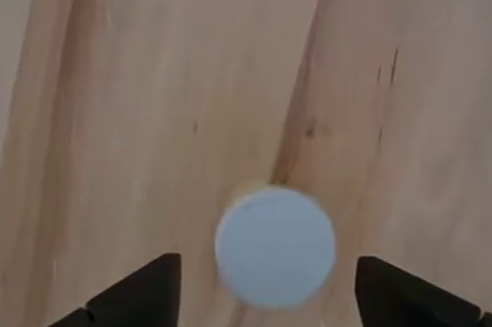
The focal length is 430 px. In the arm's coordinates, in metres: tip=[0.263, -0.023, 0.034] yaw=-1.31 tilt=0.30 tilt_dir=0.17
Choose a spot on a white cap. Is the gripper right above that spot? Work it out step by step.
White cap: at (274, 229)
Where the gripper would land: (277, 279)
Gap right in the image ≈ -0.001 m
Gap up in the image ≈ 0.014 m
Image right, in the arm's axes = (cos(yaw), sin(yaw)) = (cos(-1.31), sin(-1.31)) = (0.258, -0.966)
Image up, in the arm's axes = (-sin(yaw), cos(yaw)) = (0.966, 0.258)
Move = gap right × image right + gap up × image up = -0.001 × (0.258, -0.966) + 0.014 × (0.966, 0.258) = (0.013, 0.005) m
Goal = tip + move = (0.263, -0.023) + (0.013, 0.005) = (0.276, -0.018) m
Length of the move = √(0.013² + 0.005²) = 0.014 m
Lined up (within 0.02 m)? 0.014 < 0.02, so yes
